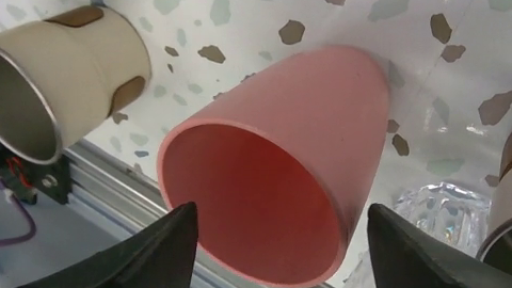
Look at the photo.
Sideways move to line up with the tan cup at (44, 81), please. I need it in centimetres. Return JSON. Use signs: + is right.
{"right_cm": -12.3}

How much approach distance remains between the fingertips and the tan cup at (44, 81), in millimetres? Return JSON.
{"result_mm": 87}

